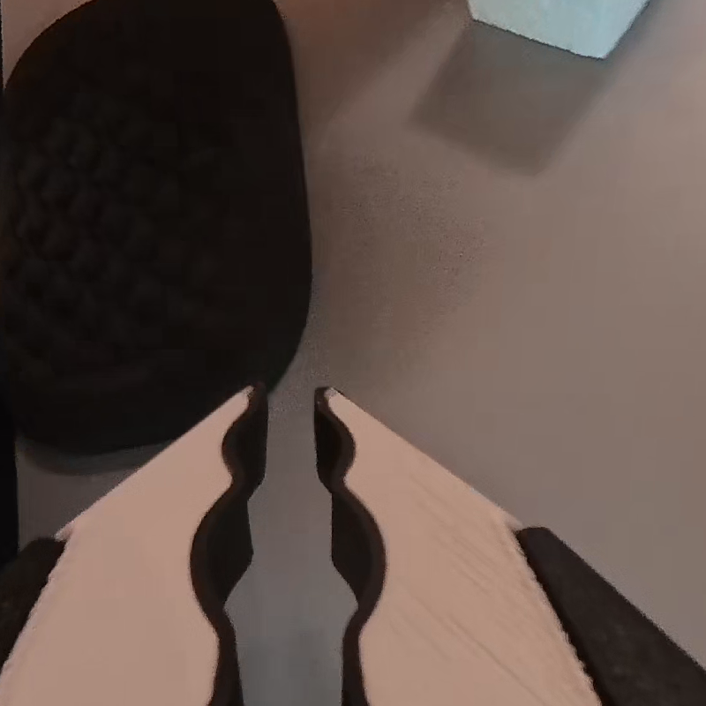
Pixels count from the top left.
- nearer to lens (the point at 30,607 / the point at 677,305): The point at 30,607
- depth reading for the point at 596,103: 0.232 m
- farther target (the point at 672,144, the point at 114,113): The point at 114,113
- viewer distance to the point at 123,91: 0.275 m
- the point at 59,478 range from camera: 0.249 m
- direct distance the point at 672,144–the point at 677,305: 0.048 m
